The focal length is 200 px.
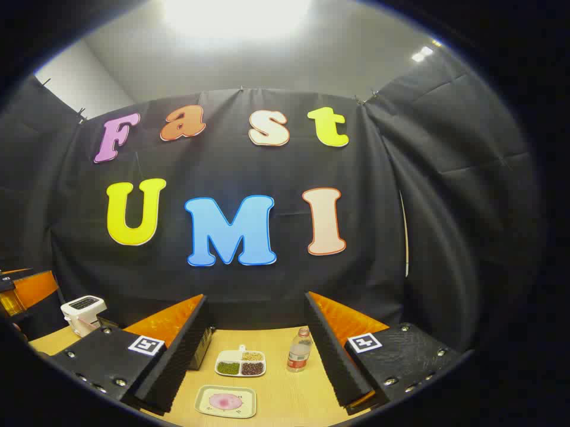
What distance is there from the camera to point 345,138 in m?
0.868

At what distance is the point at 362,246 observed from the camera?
2.511 feet

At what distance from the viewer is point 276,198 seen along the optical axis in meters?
0.708

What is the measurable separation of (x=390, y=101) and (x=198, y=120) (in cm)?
106.6

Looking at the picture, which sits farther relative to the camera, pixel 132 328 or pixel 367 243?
pixel 367 243

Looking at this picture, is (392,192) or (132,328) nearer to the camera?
(132,328)

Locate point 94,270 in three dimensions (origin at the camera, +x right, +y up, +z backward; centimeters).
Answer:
(-78.6, -27.4, -45.9)

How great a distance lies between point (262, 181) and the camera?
706 mm

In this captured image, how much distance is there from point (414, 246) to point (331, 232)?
473 millimetres

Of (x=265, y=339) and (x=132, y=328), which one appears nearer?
(x=132, y=328)

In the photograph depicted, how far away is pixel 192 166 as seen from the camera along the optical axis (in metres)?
0.648

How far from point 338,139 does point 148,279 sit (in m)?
1.094

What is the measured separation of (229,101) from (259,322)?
1.124m

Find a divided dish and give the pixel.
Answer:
[241, 363]

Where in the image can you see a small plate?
[225,401]

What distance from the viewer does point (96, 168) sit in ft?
1.706

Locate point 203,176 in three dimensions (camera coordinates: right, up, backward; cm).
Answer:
(-30.0, 16.1, -65.3)

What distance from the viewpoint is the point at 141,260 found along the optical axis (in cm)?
55.1

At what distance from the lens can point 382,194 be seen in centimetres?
83.6
